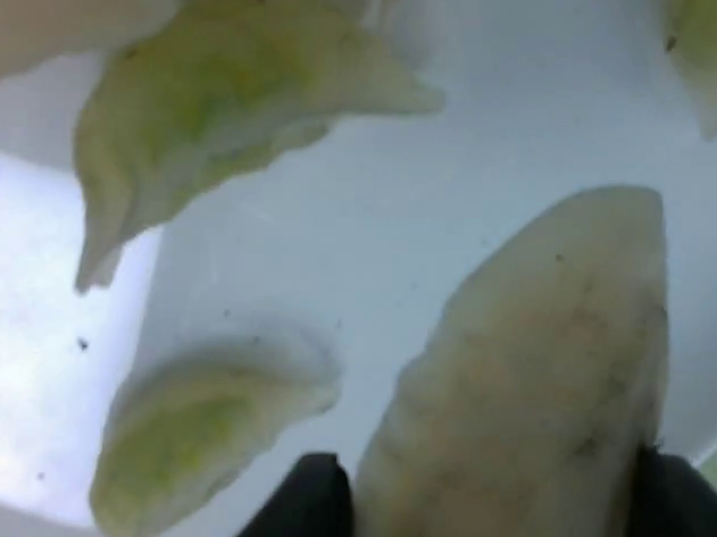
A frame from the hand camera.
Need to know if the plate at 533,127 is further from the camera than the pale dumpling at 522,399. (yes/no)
Yes.
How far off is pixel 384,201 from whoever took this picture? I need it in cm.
It's 16.5 cm away.
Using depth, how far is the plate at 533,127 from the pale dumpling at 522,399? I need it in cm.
That's roughly 6.3 cm.
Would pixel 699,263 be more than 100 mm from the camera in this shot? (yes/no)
Yes.
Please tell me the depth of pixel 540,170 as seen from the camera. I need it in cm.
I'd say 16.6 cm.
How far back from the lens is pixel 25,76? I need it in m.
It's 0.149 m away.
